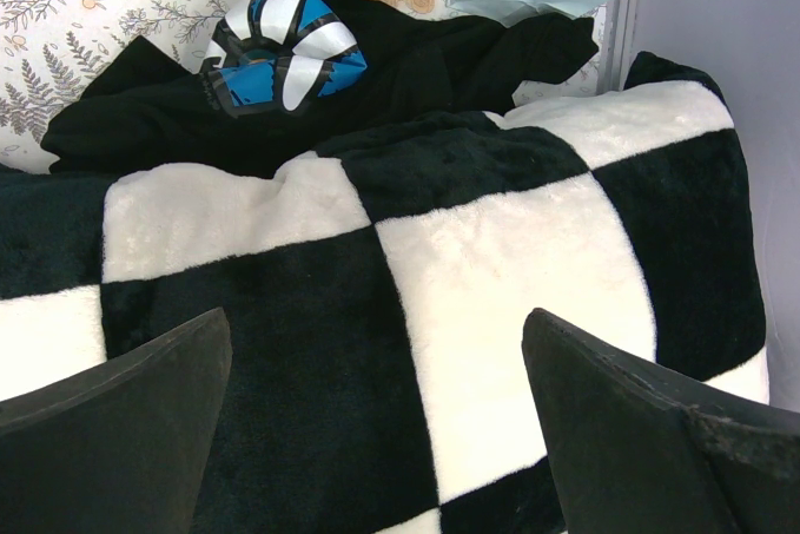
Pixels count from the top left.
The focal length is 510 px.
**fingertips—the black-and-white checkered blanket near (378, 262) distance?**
4.8 inches

